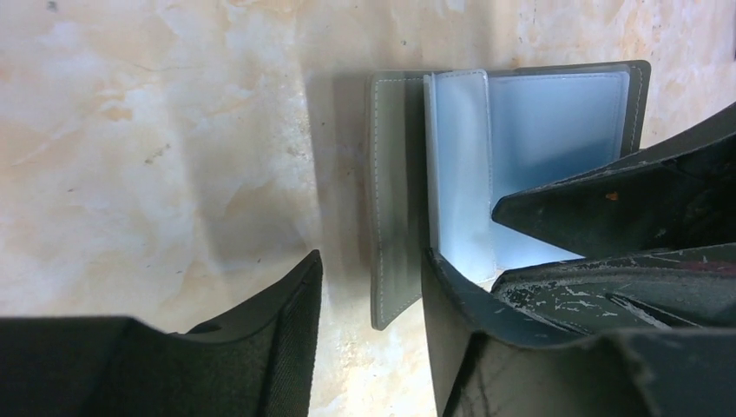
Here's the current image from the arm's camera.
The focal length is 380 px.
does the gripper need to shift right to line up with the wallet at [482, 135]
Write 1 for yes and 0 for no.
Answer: 1
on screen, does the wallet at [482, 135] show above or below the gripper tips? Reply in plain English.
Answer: In the picture, the wallet at [482, 135] is above the gripper tips.
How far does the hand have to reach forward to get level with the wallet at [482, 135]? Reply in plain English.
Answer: 48 mm.
